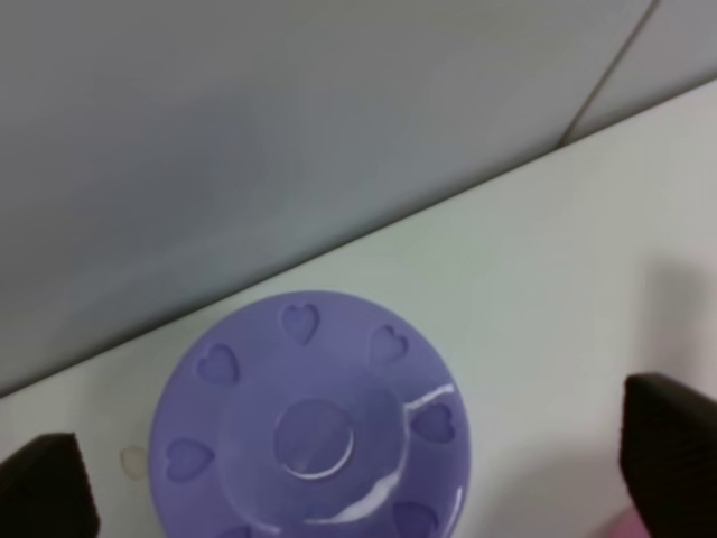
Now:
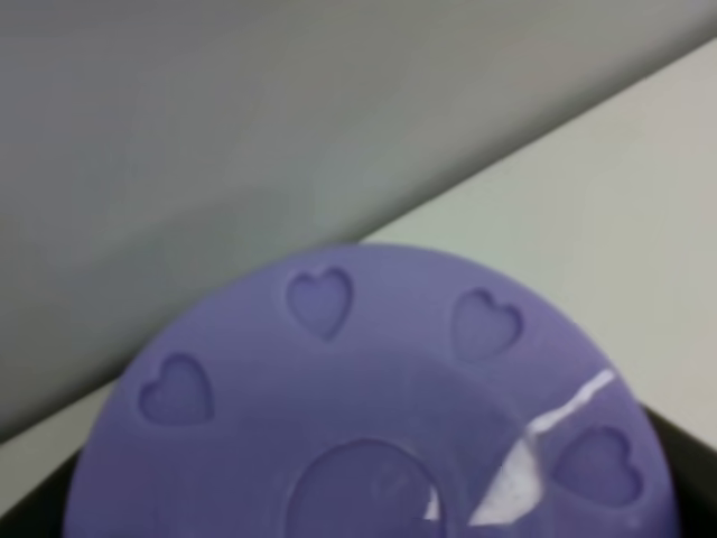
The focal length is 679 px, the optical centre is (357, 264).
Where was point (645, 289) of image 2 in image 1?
[460, 334]
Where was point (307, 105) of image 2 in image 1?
[263, 202]
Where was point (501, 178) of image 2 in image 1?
[385, 248]
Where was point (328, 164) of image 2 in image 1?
[272, 230]
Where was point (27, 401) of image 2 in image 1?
[52, 361]
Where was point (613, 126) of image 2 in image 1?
[463, 221]
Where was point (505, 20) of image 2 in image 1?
[397, 154]
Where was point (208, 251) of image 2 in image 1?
[186, 277]
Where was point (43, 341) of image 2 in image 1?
[72, 326]
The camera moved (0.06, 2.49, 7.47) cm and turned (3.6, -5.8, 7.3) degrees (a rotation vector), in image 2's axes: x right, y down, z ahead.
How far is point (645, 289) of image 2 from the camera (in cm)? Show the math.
In image 1: (460, 334)
Lens distortion: small
Corrected for the turn = (460, 334) rotated by (-3.6, 5.8, -7.3) degrees = (544, 361)
Parallax in x = 544 - 645 = -101 px
Pixels from centre = 544 - 357 = 187 px
Depth = (focal length * move right - pixels from centre * move ahead) / parallax = (679 * 0.06 - 187 * 7.47) / (-101) = (40.74 - 1396.89) / (-101) = -1356.15 / (-101) = 13.4 cm
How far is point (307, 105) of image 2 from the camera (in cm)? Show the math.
In image 1: (263, 202)
Lens distortion: small
Corrected for the turn = (263, 202) rotated by (-3.6, 5.8, -7.3) degrees = (328, 253)
Parallax in y = 253 - 105 = 148 px
Pixels from centre = 253 - 264 = -11 px
Depth = (focal length * move down - pixels from centre * move ahead) / parallax = (679 * 2.49 - (-11) * 7.47) / 148 = (1690.71 - (-82.17)) / 148 = 1772.88 / 148 = 12.0 cm
